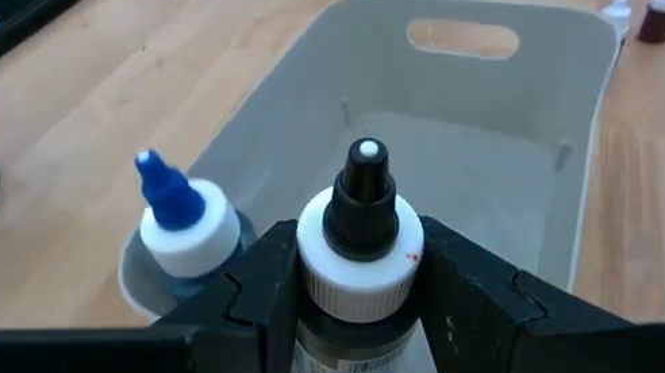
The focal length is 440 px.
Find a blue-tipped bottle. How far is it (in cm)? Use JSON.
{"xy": [196, 235], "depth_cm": 12.7}
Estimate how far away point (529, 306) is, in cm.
6.2
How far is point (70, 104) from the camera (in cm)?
37.3
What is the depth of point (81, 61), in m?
0.42
